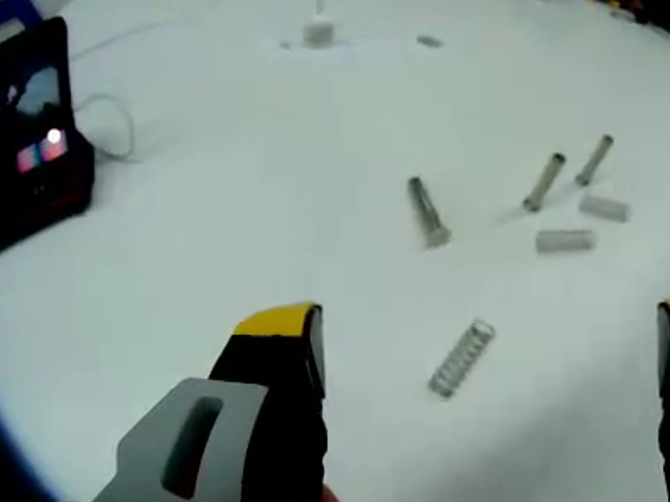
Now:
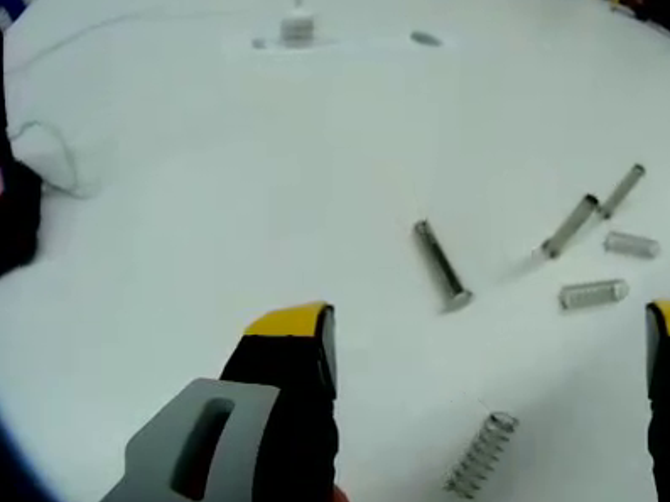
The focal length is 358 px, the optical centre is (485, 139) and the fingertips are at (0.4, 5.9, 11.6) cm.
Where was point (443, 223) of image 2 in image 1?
[436, 181]
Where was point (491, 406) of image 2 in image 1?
[472, 319]
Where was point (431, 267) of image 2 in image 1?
[420, 213]
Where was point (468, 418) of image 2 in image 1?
[449, 332]
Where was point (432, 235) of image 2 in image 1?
[426, 187]
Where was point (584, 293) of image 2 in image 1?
[557, 238]
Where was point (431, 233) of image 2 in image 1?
[425, 185]
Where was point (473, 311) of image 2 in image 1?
[455, 247]
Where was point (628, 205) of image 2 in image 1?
[605, 175]
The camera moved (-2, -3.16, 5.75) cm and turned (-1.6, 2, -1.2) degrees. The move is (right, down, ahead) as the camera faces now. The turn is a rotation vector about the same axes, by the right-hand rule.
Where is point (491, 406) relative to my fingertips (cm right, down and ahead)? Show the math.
Match in image 1: (472, 319)
Lens distortion: too large to triangulate
Depth ≈ 14.9 cm
Right of the camera ≈ 0.4 cm
Down from the camera ≈ 13.9 cm
From the fingertips = (right, down, depth) - fingertips = (0.4, 13.9, 14.9) - (0.4, 5.9, 11.6) = (0.0, 8.0, 3.3) cm
Would the fingertips close on that exact spot? no
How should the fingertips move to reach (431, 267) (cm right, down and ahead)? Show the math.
Match in image 1: (420, 213)
Lens distortion: too large to triangulate
Depth ≈ 20.5 cm
Right of the camera ≈ -3.2 cm
Down from the camera ≈ 7.7 cm
From the fingertips = (right, down, depth) - fingertips = (-3.2, 7.7, 20.5) - (0.4, 5.9, 11.6) = (-3.6, 1.8, 8.9) cm
Would the fingertips close on that exact spot? no
